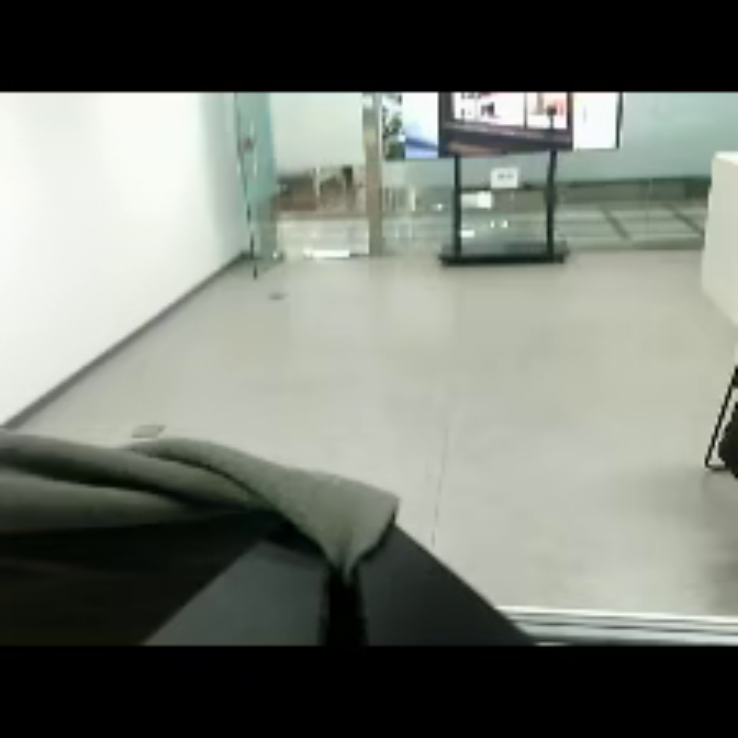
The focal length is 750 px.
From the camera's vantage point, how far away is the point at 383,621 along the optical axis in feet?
0.36

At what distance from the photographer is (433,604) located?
0.11m

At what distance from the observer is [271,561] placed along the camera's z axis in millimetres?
125

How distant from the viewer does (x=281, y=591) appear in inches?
4.47

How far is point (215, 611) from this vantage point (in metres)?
0.11
